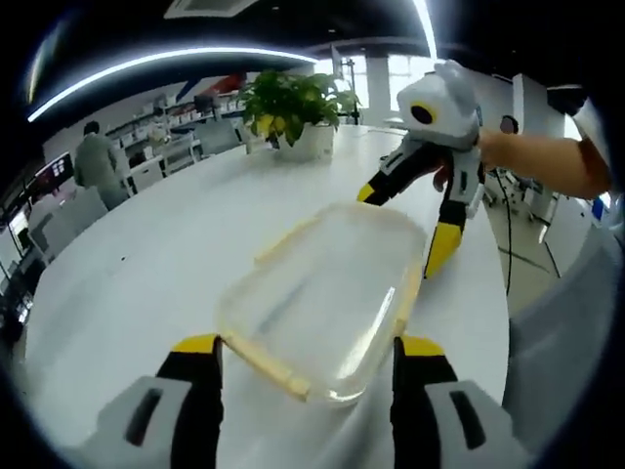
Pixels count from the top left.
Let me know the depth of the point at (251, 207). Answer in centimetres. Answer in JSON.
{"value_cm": 39.2}
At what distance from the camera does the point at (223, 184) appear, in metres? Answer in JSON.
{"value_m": 0.539}
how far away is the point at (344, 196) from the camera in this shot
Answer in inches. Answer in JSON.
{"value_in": 15.6}
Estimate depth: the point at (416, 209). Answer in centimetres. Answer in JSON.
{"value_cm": 34.3}
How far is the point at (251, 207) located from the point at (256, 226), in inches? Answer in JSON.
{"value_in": 3.0}
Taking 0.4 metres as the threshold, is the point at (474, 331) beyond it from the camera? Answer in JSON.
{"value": false}
